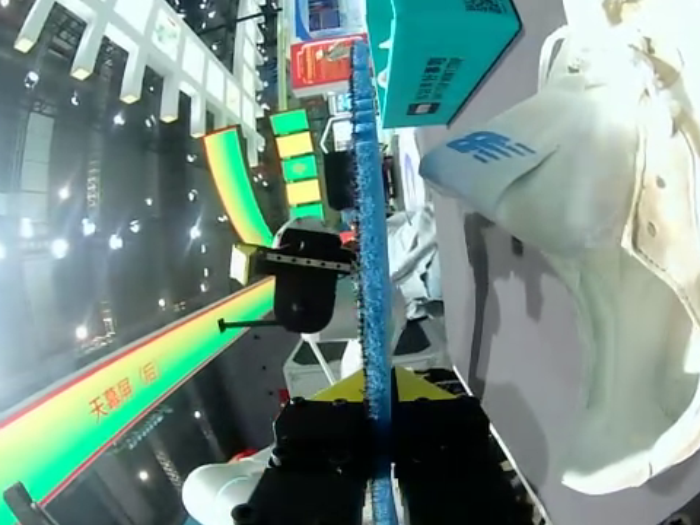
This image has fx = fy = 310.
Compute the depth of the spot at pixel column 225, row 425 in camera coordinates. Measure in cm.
655.6 cm.

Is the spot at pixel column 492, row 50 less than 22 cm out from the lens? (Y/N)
N.

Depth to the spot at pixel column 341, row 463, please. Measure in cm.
6.4 cm.

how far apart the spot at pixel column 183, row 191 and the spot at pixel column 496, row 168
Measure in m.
7.376 m.

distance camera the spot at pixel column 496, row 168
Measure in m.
0.071 m.

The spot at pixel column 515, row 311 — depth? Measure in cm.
38.9 cm.

